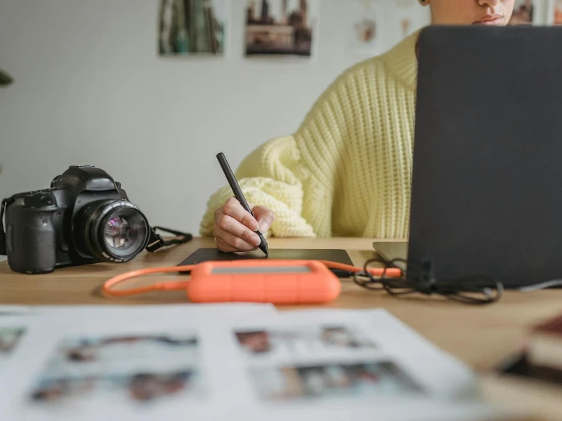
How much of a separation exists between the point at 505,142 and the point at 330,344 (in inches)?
10.1

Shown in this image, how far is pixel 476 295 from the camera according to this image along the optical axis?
43cm

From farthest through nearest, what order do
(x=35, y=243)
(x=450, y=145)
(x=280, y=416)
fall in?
(x=35, y=243) → (x=450, y=145) → (x=280, y=416)

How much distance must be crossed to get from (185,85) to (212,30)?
219mm

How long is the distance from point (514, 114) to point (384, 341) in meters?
0.25

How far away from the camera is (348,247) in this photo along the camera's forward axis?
28.6 inches

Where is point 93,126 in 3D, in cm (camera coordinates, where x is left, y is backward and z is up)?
(70, -173, 31)

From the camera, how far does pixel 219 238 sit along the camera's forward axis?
658 millimetres

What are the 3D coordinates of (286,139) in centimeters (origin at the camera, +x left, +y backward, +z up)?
(-1, -104, 16)

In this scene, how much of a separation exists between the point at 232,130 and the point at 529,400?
160 cm

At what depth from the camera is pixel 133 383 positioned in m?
0.25

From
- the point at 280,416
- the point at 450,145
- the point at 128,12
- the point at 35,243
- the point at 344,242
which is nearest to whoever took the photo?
the point at 280,416

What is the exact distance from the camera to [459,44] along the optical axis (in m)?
0.42

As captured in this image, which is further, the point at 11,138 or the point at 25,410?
the point at 11,138

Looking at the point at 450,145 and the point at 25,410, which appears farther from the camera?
the point at 450,145

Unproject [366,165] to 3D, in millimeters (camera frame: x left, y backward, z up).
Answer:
(-193, -1055, 101)

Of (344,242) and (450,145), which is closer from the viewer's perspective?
(450,145)

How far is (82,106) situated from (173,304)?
1540mm

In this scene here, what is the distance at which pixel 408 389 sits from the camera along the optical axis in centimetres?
24

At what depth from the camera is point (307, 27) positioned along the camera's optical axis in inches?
65.5

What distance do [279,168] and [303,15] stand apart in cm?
91

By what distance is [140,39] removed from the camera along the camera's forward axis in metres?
1.68

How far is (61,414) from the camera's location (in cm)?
22
